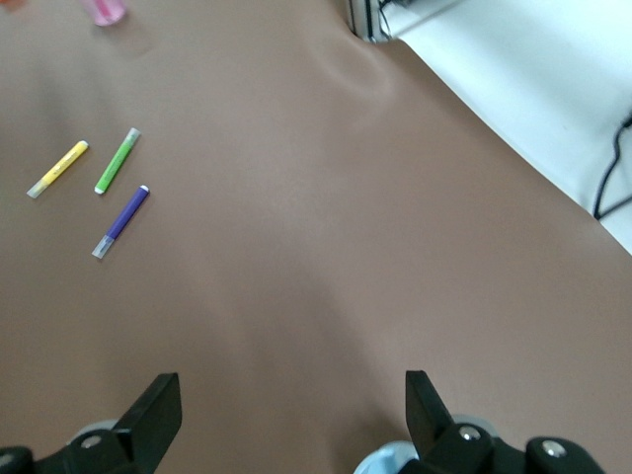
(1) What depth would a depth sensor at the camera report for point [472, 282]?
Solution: approximately 17.8 inches
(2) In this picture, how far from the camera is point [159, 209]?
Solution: approximately 23.5 inches
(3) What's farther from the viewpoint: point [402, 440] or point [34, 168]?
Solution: point [34, 168]
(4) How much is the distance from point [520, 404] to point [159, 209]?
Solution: approximately 21.5 inches
